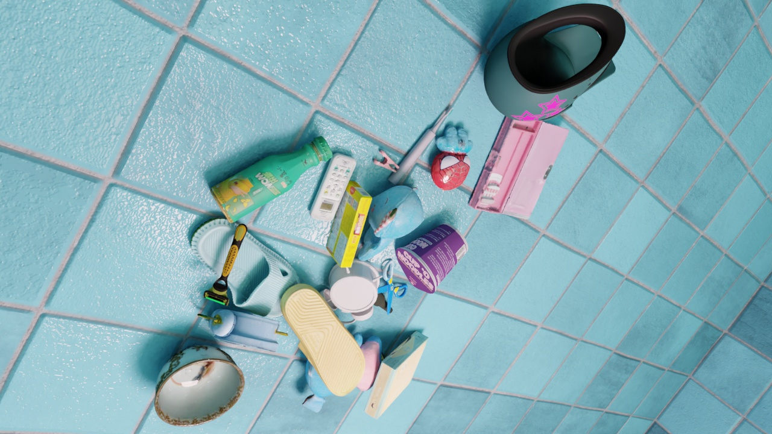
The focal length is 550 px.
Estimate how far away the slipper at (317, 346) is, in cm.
111.0
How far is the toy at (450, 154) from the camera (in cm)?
112.5
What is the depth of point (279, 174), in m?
0.90
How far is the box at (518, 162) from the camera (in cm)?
124.4
